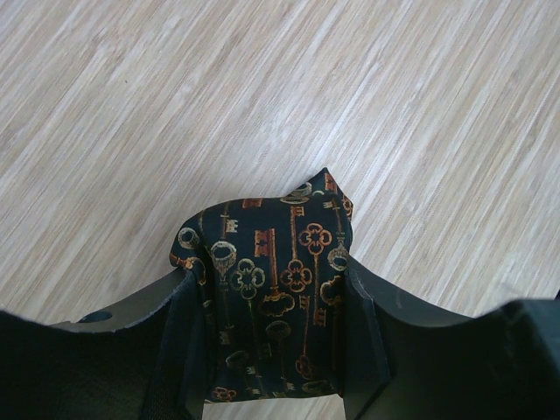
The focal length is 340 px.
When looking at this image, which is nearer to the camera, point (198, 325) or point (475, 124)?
point (198, 325)

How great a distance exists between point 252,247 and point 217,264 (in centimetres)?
1.3

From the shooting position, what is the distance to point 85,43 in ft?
0.52

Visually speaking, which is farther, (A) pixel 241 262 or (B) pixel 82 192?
(B) pixel 82 192

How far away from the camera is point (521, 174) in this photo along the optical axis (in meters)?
0.20

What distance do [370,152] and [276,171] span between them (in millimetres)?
52

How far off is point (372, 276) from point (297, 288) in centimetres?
2.4

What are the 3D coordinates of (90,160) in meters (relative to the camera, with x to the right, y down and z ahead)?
(-0.088, -0.024, 0.158)

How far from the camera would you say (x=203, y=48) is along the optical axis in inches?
6.62

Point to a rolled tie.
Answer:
(267, 236)

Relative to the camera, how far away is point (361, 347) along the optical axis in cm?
8.6

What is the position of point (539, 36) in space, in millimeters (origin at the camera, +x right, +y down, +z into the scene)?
(154, -105, 203)

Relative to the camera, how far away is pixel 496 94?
0.20m

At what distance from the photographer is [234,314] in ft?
0.36

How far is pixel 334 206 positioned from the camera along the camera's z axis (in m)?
0.12

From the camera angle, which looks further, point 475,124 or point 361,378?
point 475,124

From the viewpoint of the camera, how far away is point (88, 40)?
15.9cm

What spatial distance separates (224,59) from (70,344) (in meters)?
0.16
